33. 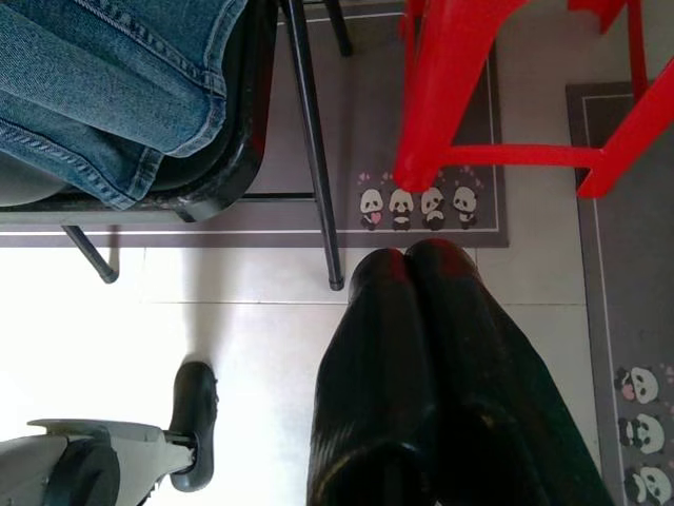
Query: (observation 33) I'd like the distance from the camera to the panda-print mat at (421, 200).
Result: Relative to the camera, the panda-print mat at (421, 200) sits at a depth of 67.7 cm.
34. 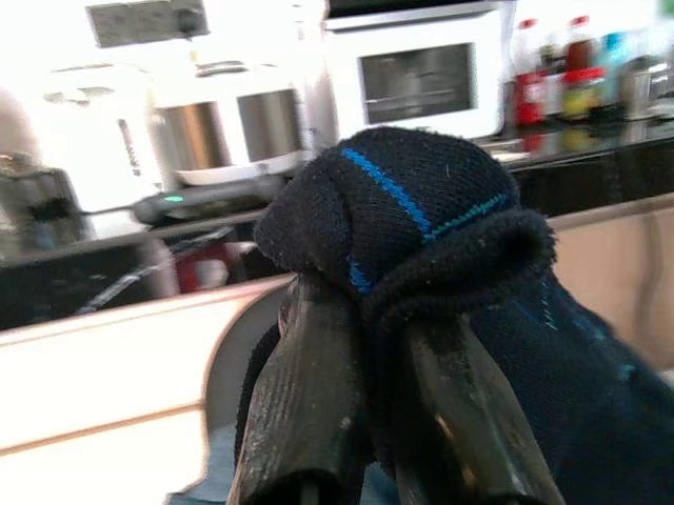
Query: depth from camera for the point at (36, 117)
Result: Measured from the camera, the point at (36, 117) is 89.4 cm away.
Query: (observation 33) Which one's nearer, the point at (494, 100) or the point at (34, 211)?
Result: Of the point at (494, 100) and the point at (34, 211), the shallower in depth is the point at (34, 211).
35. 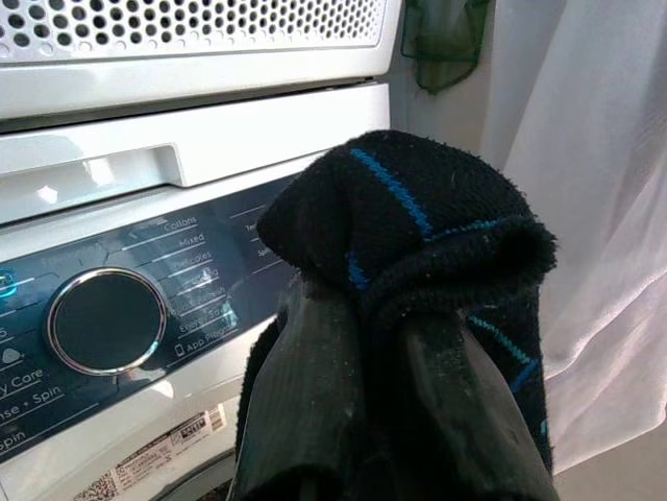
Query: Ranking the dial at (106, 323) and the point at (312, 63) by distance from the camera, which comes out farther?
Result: Comparing how far the dial at (106, 323) and the point at (312, 63) are from the camera, the farther is the point at (312, 63).
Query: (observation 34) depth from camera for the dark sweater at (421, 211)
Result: Measured from the camera, the dark sweater at (421, 211) is 7.0 cm away.
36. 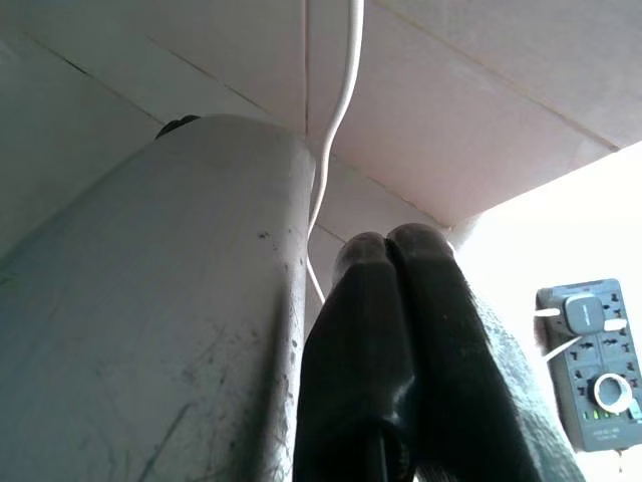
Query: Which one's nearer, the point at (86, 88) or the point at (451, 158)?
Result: For the point at (86, 88) versus the point at (451, 158), closer to the camera is the point at (451, 158).
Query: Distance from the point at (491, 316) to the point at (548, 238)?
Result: The real-world distance between the point at (548, 238) and the point at (491, 316) is approximately 51.3 cm.
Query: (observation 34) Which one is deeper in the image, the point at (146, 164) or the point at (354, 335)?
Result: Between the point at (354, 335) and the point at (146, 164), the one lying at greater depth is the point at (146, 164).
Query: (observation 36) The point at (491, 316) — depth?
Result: The distance between the lens and the point at (491, 316) is 6.3 cm.
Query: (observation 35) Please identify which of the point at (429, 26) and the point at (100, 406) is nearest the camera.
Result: The point at (429, 26) and the point at (100, 406) differ in depth, and the closer of them is the point at (100, 406).
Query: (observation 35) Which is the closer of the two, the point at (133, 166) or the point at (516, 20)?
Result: Of the point at (133, 166) and the point at (516, 20), the lower depth value goes to the point at (133, 166).
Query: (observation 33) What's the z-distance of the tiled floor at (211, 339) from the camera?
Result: The estimated depth of the tiled floor at (211, 339) from the camera is 68.5 cm.
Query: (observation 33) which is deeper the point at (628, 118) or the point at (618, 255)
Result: As for the point at (628, 118) and the point at (618, 255), the farther away is the point at (618, 255).
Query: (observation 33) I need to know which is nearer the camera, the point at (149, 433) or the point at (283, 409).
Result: Looking at the point at (149, 433) and the point at (283, 409), the camera sits closer to the point at (149, 433).
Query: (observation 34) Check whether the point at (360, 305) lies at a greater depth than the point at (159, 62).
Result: No
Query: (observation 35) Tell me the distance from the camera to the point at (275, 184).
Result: The point at (275, 184) lies at roughly 29.0 cm from the camera.
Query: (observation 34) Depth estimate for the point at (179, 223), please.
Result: Looking through the camera, the point at (179, 223) is about 53.0 cm away.
